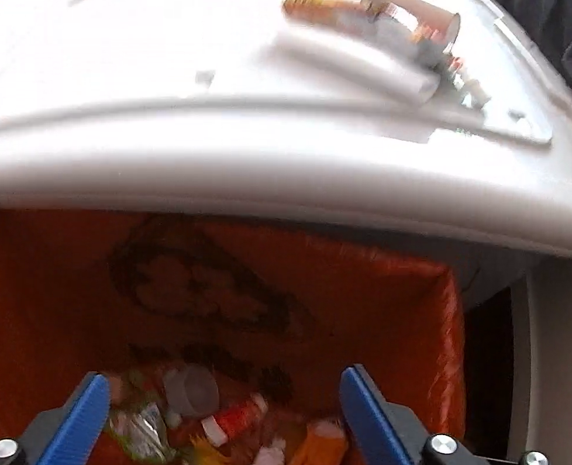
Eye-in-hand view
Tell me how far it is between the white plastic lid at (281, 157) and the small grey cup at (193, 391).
Somewhere around 343 millimeters.
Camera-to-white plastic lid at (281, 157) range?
Close to 172 millimeters.
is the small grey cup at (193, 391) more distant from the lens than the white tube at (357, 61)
yep
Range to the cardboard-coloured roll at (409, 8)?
Estimated at 238 millimeters.
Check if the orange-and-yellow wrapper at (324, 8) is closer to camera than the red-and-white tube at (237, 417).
yep
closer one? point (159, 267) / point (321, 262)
It looks like point (321, 262) is nearer.
